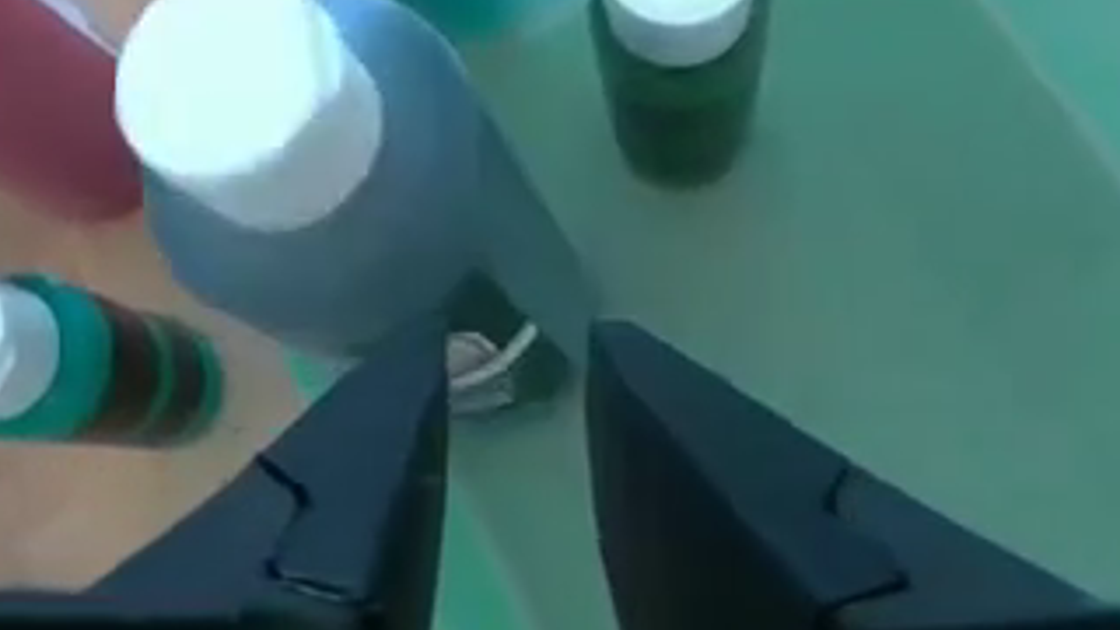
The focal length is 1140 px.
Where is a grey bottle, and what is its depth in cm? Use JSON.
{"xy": [344, 208], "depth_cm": 13.7}
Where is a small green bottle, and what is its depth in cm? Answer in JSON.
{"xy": [19, 355], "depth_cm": 20.8}
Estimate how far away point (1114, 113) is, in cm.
26.0
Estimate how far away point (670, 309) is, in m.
0.273
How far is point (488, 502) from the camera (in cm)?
27.1
